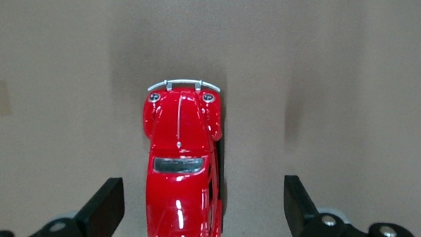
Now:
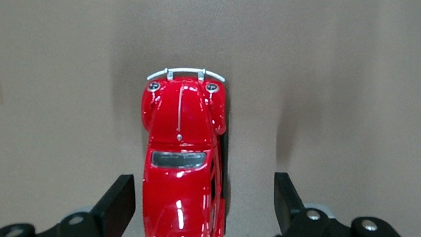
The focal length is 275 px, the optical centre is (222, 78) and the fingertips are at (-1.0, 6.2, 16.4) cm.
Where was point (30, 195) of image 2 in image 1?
[37, 200]
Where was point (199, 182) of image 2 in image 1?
[198, 185]
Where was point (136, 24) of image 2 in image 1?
[136, 38]
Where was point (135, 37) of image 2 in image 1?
[135, 51]
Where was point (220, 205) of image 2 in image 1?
[217, 206]
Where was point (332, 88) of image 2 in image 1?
[325, 87]
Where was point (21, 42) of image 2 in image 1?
[27, 56]
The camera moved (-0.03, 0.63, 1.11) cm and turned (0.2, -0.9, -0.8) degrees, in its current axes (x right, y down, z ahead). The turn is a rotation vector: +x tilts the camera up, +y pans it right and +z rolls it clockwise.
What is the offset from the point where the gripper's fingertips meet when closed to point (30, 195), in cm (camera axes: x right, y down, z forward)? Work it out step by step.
Same point in image 1: (37, 200)
Lens distortion: small
Without the rotation = (37, 200) rotated by (-0.2, 0.9, 0.8) degrees = (41, 197)
Parallax in x = 41 - 30 = 11 px
Pixels from centre = 41 - 222 = -181 px
Depth = (focal length * move right - pixels from centre * move ahead) / parallax = (275 * (-0.03) - (-181) * 1.11) / 11 = (-8.25 - (-200.91)) / 11 = 192.66 / 11 = 17.5 cm
Right of the camera ~ -12.4 cm
Down from the camera ~ 7.5 cm
From the fingertips = (right, down, depth) - fingertips = (-12.4, 7.5, 17.5) - (-1.0, 6.2, 16.4) = (-11.4, 1.3, 1.1) cm
Would the fingertips close on that exact spot? no
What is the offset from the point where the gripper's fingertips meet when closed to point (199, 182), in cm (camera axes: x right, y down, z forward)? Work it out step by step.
Same point in image 1: (198, 185)
Lens distortion: small
Without the rotation = (198, 185) rotated by (-0.2, 0.9, 0.8) degrees = (201, 186)
Parallax in y = 186 - 182 = 4 px, too small to triangulate
Depth by eye ~ 12.6 cm
Right of the camera = (x - centre x) * depth / focal length = (199 - 222) * 12.6 / 275 = -1.1 cm
Down from the camera = (y - centre y) * depth / focal length = (182 - 78) * 12.6 / 275 = 4.8 cm
From the fingertips = (right, down, depth) - fingertips = (-1.1, 4.8, 12.6) - (-1.0, 6.2, 16.4) = (-0.1, -1.4, -3.8) cm
Would the fingertips close on that exact spot? maybe
